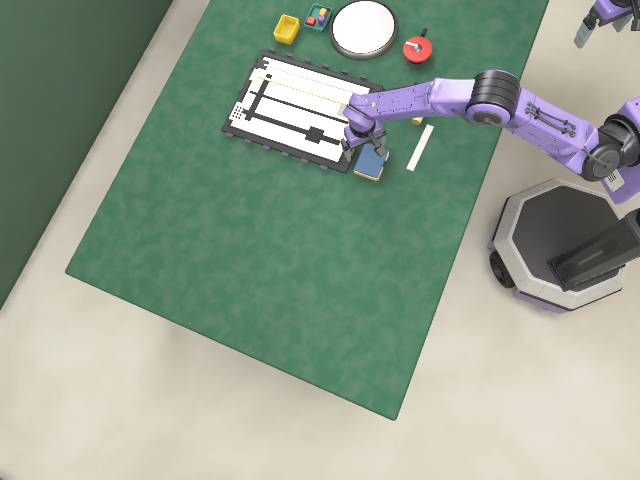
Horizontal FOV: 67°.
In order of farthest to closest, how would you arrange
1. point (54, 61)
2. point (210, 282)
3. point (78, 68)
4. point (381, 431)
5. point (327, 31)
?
point (78, 68), point (54, 61), point (381, 431), point (327, 31), point (210, 282)

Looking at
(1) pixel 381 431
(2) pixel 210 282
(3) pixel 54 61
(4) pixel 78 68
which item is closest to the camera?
(2) pixel 210 282

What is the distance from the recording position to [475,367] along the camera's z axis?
1997 millimetres

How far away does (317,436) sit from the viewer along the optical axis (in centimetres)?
199.9

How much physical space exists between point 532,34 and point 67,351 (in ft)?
7.49

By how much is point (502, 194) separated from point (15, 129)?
2.13 m

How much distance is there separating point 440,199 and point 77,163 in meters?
1.90

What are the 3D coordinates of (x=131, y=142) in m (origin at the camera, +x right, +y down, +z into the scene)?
(-0.966, -0.500, 2.475)

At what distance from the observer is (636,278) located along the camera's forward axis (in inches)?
79.30

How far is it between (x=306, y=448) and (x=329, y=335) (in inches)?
34.21

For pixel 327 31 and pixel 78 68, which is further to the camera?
pixel 78 68

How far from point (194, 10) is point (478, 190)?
6.625 feet

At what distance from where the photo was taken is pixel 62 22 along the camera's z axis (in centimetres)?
207.1

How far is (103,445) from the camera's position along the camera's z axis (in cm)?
209.1

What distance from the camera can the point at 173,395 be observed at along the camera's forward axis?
2.11 meters

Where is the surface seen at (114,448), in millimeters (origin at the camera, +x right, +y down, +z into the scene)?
(-887, 899, 2083)

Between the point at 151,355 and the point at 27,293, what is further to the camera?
the point at 27,293

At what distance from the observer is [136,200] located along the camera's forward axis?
1543 millimetres

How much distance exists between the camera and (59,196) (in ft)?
7.91

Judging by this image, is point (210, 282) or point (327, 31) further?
point (327, 31)

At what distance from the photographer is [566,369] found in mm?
1954

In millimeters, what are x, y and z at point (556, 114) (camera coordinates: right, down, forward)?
(484, -257, 989)

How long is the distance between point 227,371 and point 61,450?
80.1 centimetres
